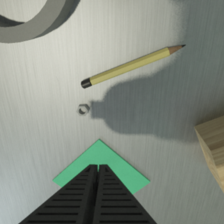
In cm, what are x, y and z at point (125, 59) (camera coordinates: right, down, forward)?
(1.1, -4.3, 16.6)

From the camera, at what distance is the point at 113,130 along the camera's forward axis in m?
0.20

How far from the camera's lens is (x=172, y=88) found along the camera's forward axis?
0.17m

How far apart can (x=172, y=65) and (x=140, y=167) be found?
4.33 inches

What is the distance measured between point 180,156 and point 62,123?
12.3cm

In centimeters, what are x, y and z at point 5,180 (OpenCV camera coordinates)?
(-12.0, 7.7, 22.7)

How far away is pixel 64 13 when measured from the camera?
14.2 cm

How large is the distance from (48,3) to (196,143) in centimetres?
17.3

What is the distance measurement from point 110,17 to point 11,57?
0.09 meters

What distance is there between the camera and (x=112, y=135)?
7.78 inches

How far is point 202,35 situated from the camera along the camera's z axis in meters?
0.16

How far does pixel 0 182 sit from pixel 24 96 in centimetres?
11.4

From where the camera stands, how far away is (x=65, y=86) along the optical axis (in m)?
0.18

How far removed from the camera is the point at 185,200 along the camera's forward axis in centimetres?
23.1

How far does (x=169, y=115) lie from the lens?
0.19m

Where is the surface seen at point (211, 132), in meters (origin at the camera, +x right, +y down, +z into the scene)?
(0.085, 0.018, 0.172)

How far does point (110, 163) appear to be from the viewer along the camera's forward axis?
8.24 inches
